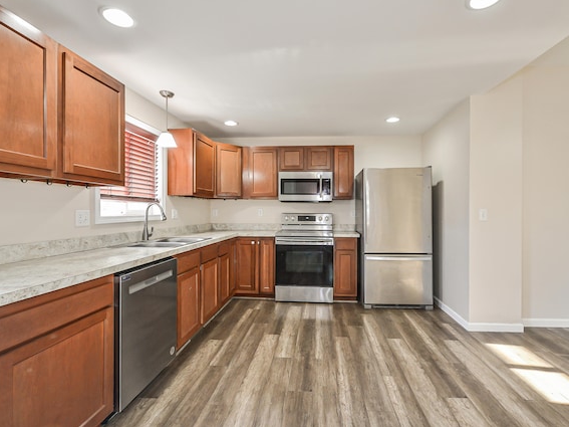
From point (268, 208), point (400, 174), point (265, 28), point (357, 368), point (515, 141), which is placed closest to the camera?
point (265, 28)

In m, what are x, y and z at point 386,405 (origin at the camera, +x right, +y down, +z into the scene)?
(0.62, 1.16, 1.64)

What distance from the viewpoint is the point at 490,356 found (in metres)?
2.19

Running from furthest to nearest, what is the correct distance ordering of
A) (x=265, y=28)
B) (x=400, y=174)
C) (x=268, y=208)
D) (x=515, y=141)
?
(x=268, y=208) > (x=400, y=174) > (x=515, y=141) > (x=265, y=28)

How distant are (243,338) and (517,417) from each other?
6.49 feet

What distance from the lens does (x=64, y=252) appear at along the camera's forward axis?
6.08 feet

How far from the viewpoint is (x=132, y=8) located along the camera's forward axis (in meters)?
1.49

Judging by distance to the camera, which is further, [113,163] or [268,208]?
[268,208]

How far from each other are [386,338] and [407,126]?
2.64 metres

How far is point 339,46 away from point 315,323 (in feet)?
8.24

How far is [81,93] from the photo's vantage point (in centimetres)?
159

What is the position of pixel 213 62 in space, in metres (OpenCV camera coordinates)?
(-0.53, -1.12, 2.05)

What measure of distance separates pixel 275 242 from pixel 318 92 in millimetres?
1879

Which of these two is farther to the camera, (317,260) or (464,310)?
(317,260)

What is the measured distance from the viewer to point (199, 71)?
219 centimetres

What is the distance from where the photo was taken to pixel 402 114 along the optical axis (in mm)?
3132

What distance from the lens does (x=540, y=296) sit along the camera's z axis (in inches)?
106

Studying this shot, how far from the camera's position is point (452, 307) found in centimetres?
301

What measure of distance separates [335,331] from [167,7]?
2.81 meters

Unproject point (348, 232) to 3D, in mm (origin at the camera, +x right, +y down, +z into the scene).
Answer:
(924, 276, 3899)

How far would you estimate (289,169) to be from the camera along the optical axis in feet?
13.0

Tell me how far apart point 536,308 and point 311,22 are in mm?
3349

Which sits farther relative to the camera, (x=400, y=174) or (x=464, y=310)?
(x=400, y=174)
